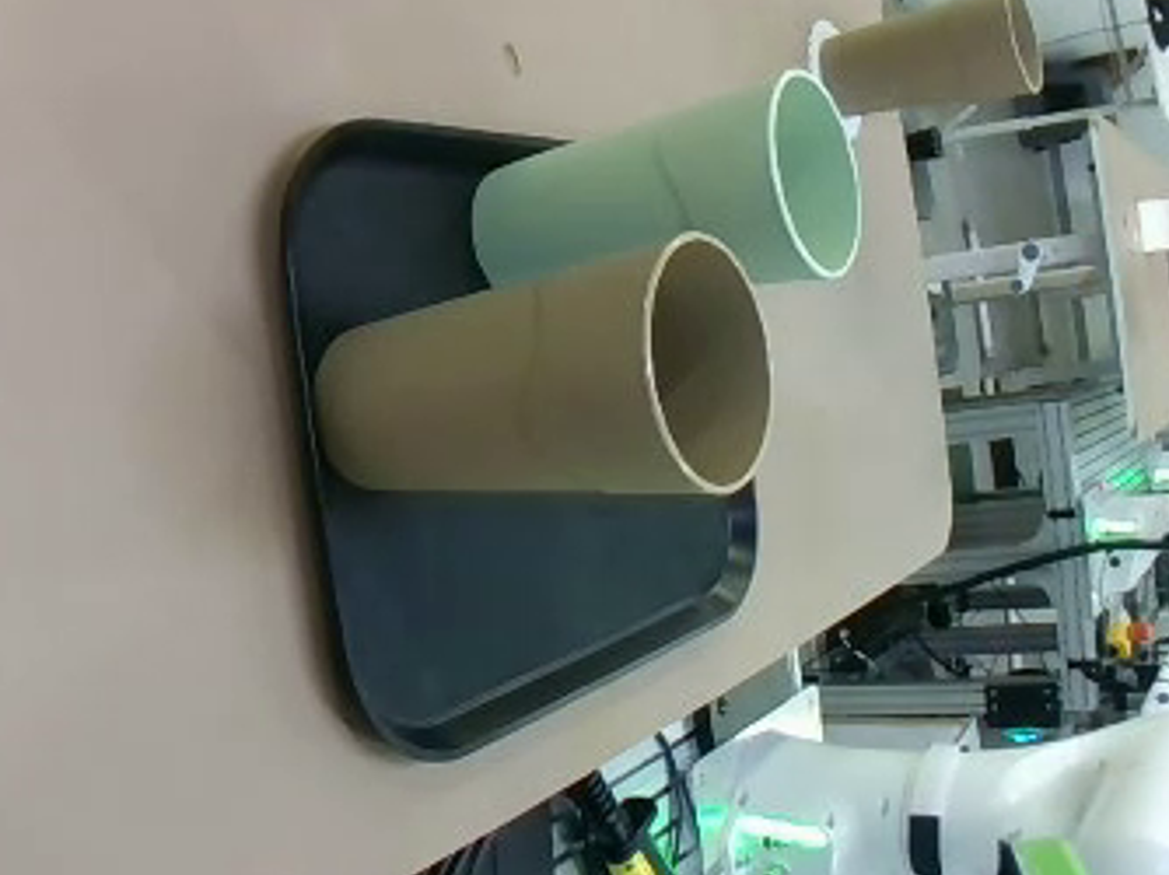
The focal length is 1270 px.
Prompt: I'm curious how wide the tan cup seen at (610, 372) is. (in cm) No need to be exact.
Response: 7 cm

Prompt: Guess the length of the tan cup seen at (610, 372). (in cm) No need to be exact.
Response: 17 cm

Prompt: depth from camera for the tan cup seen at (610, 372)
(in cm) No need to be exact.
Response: 39 cm

